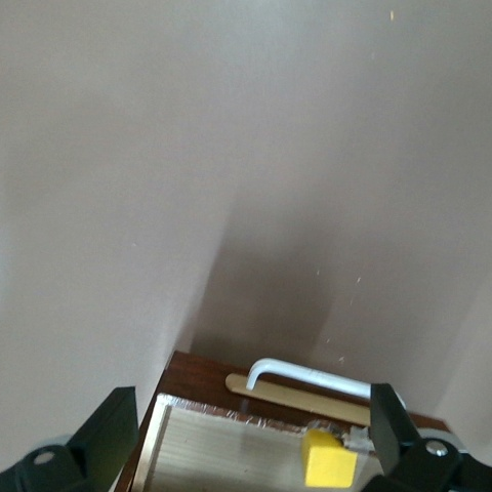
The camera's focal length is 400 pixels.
<question>How far is the small bright yellow cube-like block at pixel (330, 465) from my fingertips? Report lengths in centimetres. Return JSON.</question>
<answer>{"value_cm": 29}</answer>
